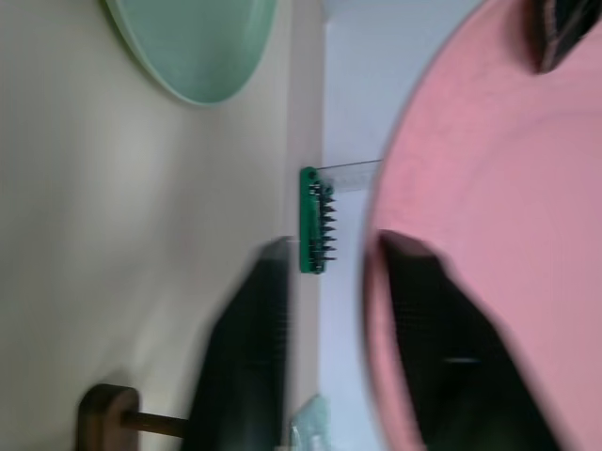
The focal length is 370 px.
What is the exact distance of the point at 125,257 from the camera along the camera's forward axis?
207 mm

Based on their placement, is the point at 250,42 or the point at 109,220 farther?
the point at 250,42

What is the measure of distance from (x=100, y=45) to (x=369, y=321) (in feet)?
0.643

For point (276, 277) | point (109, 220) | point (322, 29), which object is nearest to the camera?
point (276, 277)

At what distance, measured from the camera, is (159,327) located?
231mm

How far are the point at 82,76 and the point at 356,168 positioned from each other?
0.471 meters

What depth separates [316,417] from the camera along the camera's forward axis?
530 mm

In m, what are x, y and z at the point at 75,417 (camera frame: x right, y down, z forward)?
(-0.103, 0.090, 0.172)

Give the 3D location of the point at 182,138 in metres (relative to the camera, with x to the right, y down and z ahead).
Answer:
(-0.081, -0.062, 0.264)

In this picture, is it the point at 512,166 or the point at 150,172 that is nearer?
the point at 512,166

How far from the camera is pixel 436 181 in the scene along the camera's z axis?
12.1 centimetres

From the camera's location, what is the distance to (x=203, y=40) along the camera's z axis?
0.285 m

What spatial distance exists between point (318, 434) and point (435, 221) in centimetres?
49.8

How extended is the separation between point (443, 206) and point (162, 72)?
18.8 cm

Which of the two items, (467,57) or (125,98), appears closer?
(467,57)

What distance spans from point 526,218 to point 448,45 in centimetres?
7.1

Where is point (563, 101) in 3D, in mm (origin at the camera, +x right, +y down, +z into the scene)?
(101, -47, 138)

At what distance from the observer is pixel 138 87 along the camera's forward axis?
0.221 m

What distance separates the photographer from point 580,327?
133mm

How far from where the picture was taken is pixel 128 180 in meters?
0.211

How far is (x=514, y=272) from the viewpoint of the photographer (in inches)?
5.19

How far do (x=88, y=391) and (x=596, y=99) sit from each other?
0.254 m

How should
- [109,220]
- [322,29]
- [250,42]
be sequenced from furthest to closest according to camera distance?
1. [322,29]
2. [250,42]
3. [109,220]
